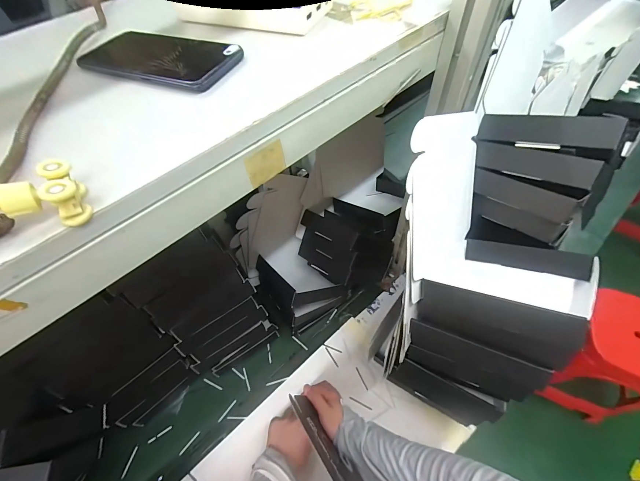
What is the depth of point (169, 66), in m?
0.280
